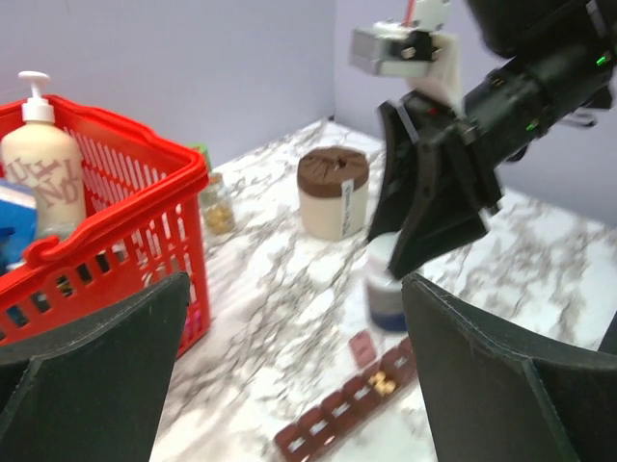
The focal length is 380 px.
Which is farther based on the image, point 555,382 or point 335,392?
point 335,392

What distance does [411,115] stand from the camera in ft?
0.857

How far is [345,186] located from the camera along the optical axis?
54.4cm

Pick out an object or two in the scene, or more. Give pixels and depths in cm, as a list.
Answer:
- small white-capped bottle [386, 300]: 31.8 cm

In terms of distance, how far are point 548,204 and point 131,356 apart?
0.739m

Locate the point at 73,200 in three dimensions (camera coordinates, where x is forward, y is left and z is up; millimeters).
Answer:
(450, 286, 42)

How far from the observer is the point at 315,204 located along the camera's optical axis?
1.856ft

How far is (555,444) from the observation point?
0.200ft

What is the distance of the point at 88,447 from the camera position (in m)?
0.084

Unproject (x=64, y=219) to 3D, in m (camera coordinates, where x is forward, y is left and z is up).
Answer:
(0.440, 0.291, 0.018)

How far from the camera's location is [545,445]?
0.064 metres

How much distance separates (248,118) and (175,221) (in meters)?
0.521

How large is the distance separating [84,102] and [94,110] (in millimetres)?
175

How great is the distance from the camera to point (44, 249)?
24.3 centimetres

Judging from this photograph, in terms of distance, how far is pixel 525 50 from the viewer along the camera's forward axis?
0.825 feet

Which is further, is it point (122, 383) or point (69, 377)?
point (122, 383)

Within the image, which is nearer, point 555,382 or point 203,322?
point 555,382

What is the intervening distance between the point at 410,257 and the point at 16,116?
0.486 m
